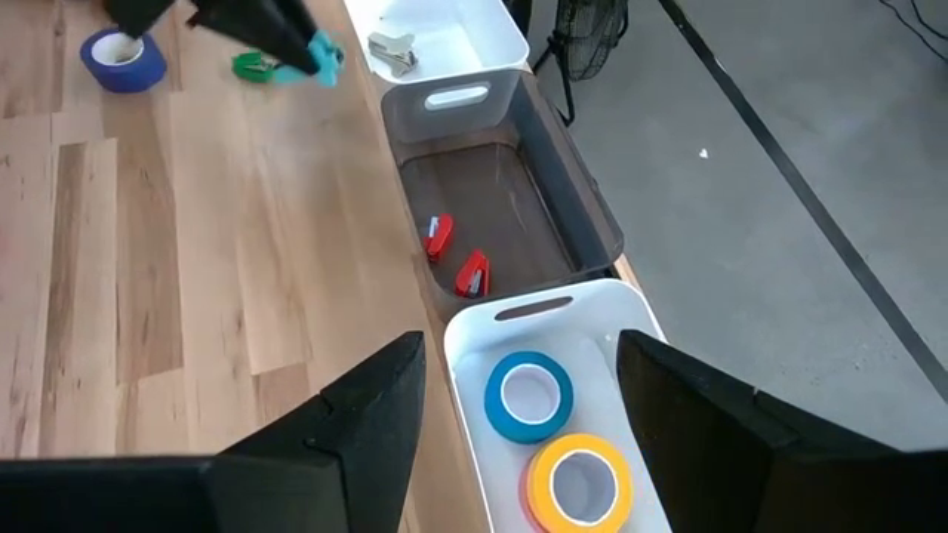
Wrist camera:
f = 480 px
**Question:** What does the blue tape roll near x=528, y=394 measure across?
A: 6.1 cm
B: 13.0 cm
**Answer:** A

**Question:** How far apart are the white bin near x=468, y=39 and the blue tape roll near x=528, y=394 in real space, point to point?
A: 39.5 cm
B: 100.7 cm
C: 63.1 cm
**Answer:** A

